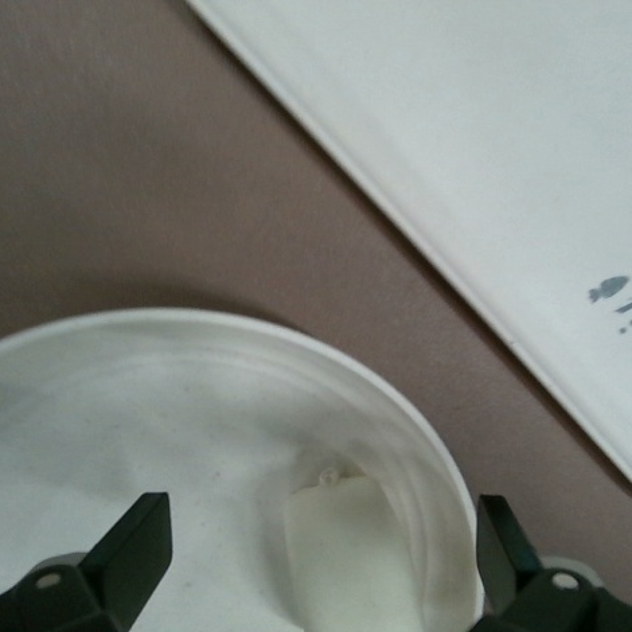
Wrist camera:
Operator: If the camera pans left, does the plate at (124, 402) leave the frame earlier or later than whatever is at the centre right now?
Robot: later
Operator: Measured horizontally, which side edge of the photo is a longer distance from the plate at (124, 402): left or right?
Robot: right
